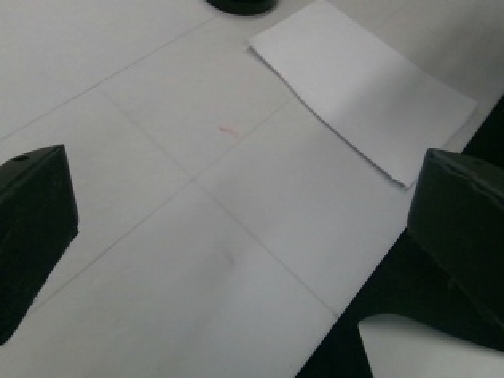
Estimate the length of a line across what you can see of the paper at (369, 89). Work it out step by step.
Real size ≈ 14.8 cm
Opposite edges: (283, 22), (441, 146)
Apparent size = sqrt((441 - 283)^2 + (146 - 22)^2) = 201 px
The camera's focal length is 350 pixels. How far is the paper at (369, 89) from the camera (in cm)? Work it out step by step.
Depth = focal length * real size / apparent size = 350 * 14.8 / 201 = 25.8 cm
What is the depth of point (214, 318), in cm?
16.9
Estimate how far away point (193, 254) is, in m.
0.18
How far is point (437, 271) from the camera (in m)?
0.21
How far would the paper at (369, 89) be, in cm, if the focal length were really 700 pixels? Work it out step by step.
Depth = focal length * real size / apparent size = 700 * 14.8 / 201 = 51.5 cm
